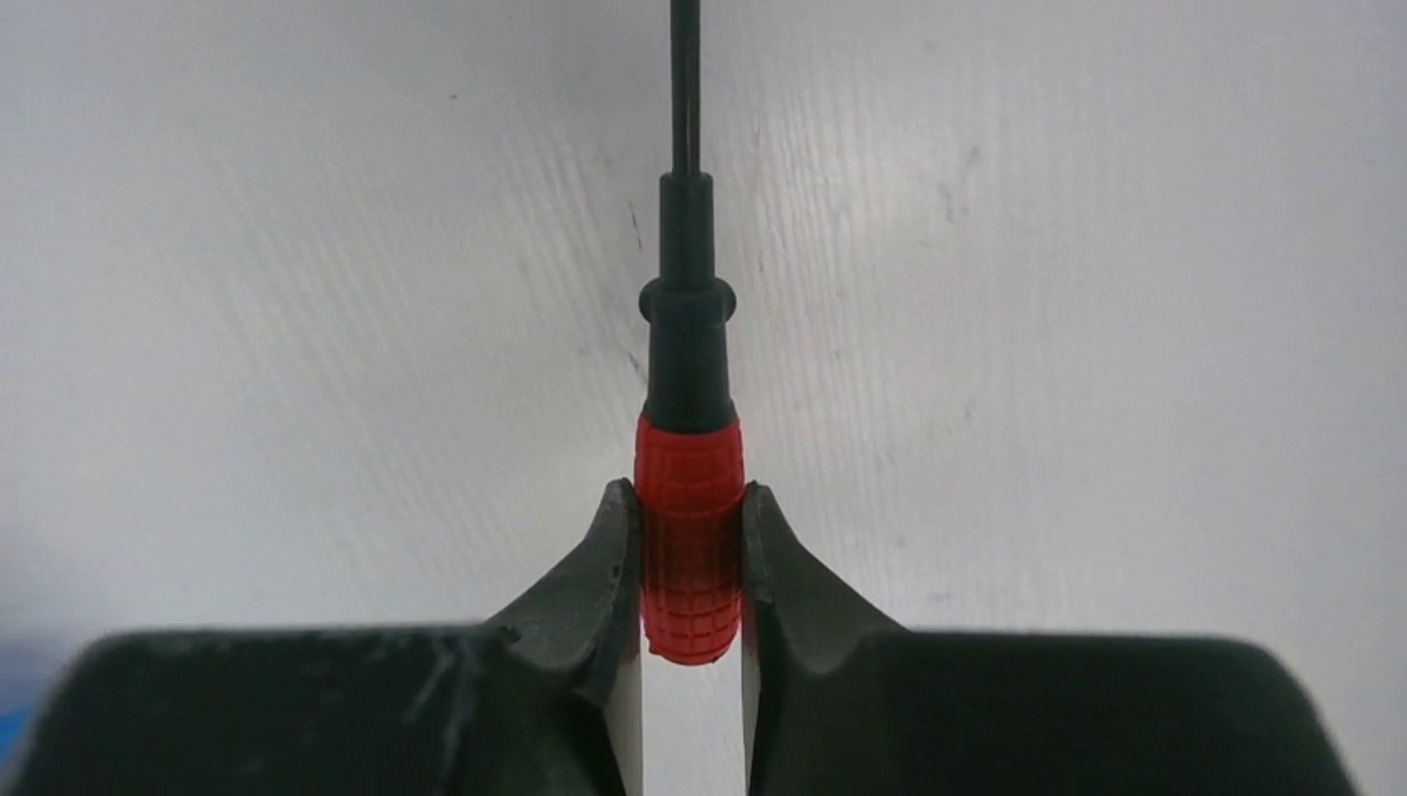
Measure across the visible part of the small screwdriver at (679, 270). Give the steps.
True size ≈ 11.1 cm
Endpoints: (670, 53), (697, 663)
Apparent size = sqrt((697 - 670)^2 + (663 - 53)^2) = 611 px
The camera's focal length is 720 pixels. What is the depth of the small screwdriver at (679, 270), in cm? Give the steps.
Distance from the camera = focal length * true size / apparent size = 720 * 11.1 / 611 = 13.1 cm
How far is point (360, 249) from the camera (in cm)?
19.3
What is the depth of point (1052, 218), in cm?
20.1
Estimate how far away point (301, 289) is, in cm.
19.7
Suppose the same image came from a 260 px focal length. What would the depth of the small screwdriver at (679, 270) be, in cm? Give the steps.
Distance from the camera = focal length * true size / apparent size = 260 * 11.1 / 611 = 4.7 cm
